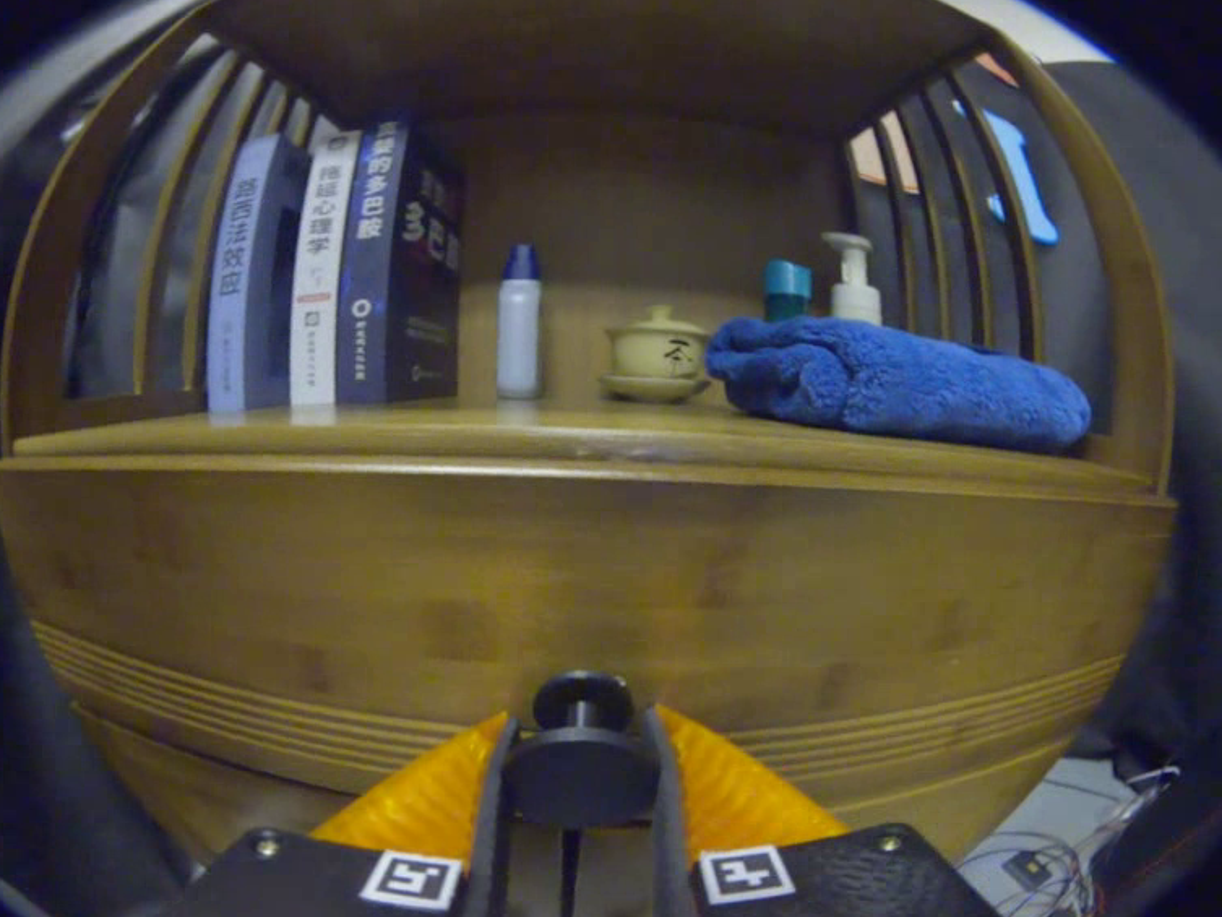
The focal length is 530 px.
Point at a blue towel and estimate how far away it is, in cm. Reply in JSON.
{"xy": [838, 374], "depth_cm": 17.9}
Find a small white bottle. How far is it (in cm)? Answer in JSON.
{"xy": [520, 273], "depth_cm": 35.3}
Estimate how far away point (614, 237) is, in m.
0.429
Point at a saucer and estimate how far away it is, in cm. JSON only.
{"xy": [635, 387], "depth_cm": 36.2}
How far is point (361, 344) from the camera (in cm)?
30.2
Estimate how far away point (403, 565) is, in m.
0.128
